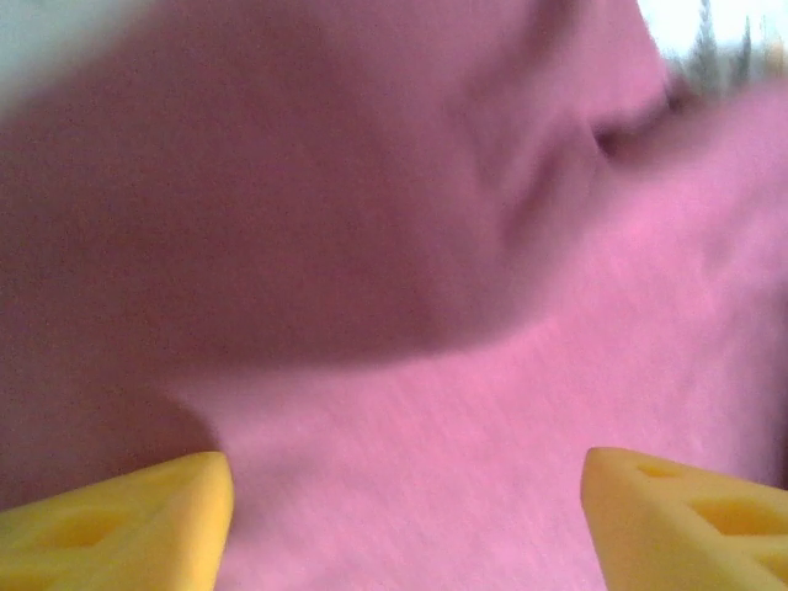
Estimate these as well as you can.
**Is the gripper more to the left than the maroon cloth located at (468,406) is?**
yes

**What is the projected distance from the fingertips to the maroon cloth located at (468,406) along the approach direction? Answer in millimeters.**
Approximately 28 millimeters.

